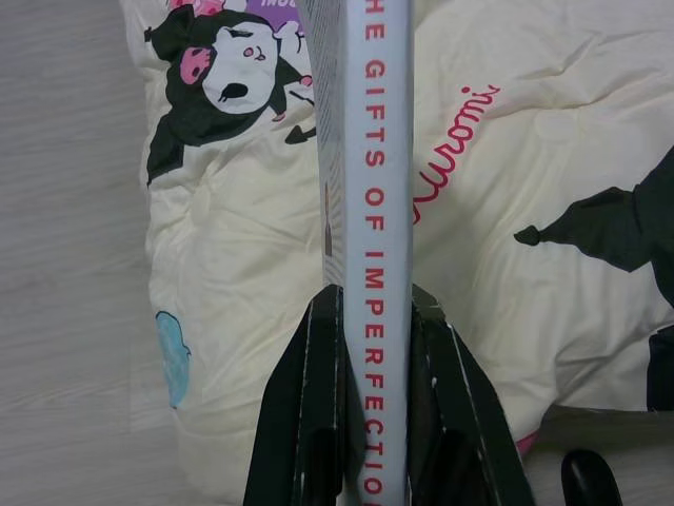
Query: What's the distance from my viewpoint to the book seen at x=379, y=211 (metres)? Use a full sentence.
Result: The range from the camera to the book seen at x=379, y=211 is 0.075 metres.
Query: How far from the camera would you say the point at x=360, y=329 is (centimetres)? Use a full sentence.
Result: The point at x=360, y=329 has a depth from the camera of 7.6 centimetres.
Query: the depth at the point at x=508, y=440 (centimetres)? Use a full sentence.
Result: Looking through the camera, the point at x=508, y=440 is about 6.4 centimetres away.
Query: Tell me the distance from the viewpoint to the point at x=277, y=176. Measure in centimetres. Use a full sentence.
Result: From the viewpoint of this photo, the point at x=277, y=176 is 33.0 centimetres away.
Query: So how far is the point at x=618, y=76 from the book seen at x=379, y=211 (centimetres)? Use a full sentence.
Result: The Euclidean distance from the point at x=618, y=76 to the book seen at x=379, y=211 measures 37.9 centimetres.
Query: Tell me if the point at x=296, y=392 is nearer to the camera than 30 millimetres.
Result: No.
